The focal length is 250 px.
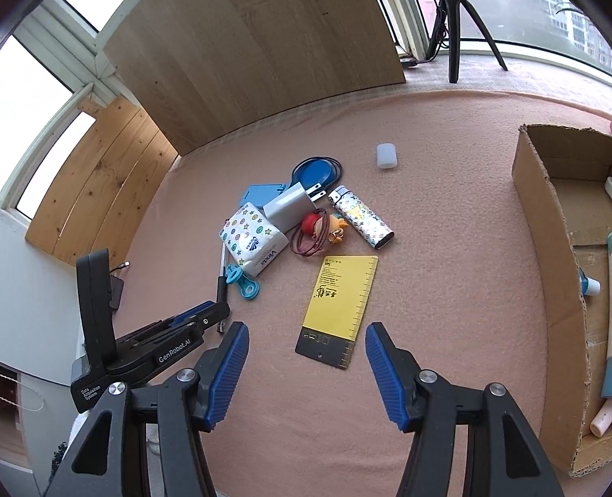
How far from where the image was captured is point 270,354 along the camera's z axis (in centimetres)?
21.1

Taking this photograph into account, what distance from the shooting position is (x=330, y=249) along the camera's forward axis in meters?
0.234

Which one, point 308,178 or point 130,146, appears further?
point 130,146

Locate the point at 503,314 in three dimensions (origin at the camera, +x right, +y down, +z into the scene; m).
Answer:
(0.148, 0.047, 0.139)

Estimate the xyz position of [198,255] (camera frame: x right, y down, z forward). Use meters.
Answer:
(-0.150, 0.008, 0.325)

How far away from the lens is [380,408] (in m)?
0.150

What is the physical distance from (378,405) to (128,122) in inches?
30.20

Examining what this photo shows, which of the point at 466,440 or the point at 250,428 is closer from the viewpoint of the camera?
the point at 466,440

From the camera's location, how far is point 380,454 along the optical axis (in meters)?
0.131

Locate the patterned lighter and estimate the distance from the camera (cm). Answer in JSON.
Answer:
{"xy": [361, 219], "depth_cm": 22.2}

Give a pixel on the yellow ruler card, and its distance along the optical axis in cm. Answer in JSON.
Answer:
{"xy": [339, 307], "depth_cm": 20.2}

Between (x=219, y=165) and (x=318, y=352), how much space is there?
37.7 cm

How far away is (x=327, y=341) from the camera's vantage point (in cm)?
19.3

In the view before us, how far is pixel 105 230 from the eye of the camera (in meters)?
0.429

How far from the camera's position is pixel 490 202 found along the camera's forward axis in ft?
0.593

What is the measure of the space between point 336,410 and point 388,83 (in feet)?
1.462

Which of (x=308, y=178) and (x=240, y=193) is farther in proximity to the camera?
(x=240, y=193)

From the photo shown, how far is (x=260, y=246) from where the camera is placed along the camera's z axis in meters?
0.240

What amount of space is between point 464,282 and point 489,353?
0.059 m
